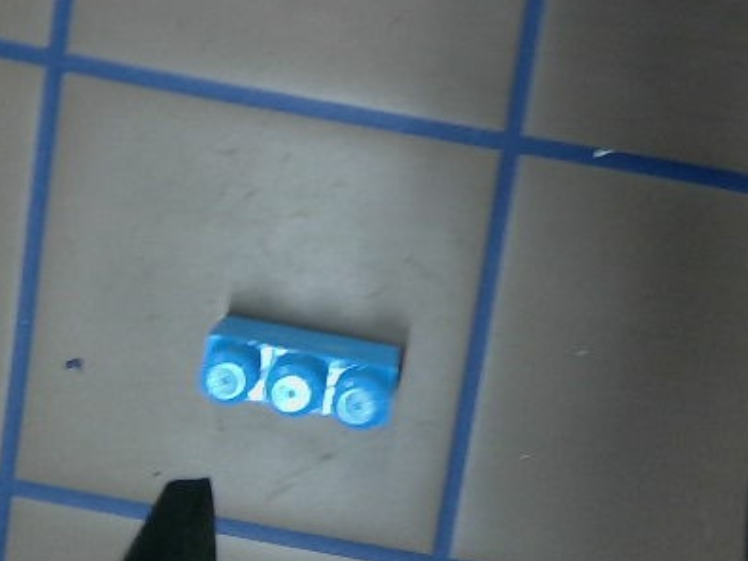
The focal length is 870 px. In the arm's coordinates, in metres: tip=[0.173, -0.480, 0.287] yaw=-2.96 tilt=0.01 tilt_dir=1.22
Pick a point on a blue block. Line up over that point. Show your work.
Blue block: at (306, 373)
Where the gripper would land: (447, 223)
Gap right in the image ≈ -0.069 m
Gap up in the image ≈ -0.067 m
Image right, in the arm's axes = (cos(yaw), sin(yaw)) = (cos(-2.96), sin(-2.96)) = (-0.984, -0.181)
Image up, in the arm's axes = (-sin(yaw), cos(yaw)) = (0.181, -0.984)
Move = gap right × image right + gap up × image up = -0.069 × (-0.984, -0.181) + (-0.067) × (0.181, -0.984) = (0.056, 0.078) m
Target = tip + move = (0.173, -0.480) + (0.056, 0.078) = (0.229, -0.402) m
Distance to move = √(0.056² + 0.078²) = 0.096 m
Lined up before the move (within 0.02 m)? 0.096 ≥ 0.02, so no
